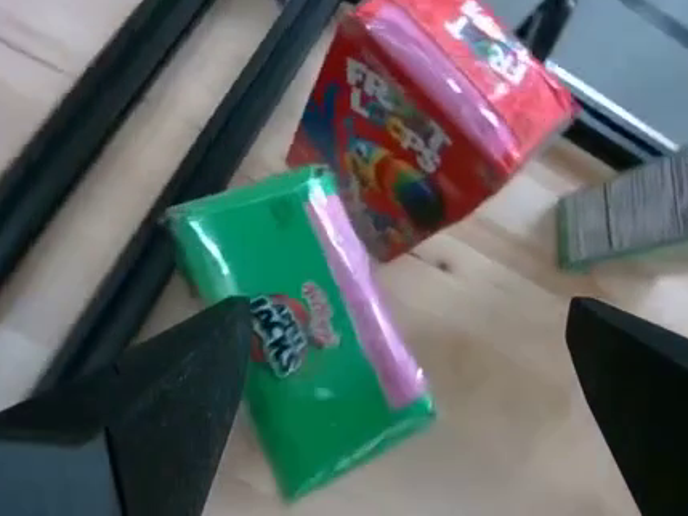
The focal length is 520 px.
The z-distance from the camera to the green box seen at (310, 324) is 4.8 inches.
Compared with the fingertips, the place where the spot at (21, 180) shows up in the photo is higher.
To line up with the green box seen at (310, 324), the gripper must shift left.
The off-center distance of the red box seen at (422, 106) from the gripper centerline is 0.2 inches to the right.
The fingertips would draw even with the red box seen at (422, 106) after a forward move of 2.6 inches.
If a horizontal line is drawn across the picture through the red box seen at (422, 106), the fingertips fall below it.
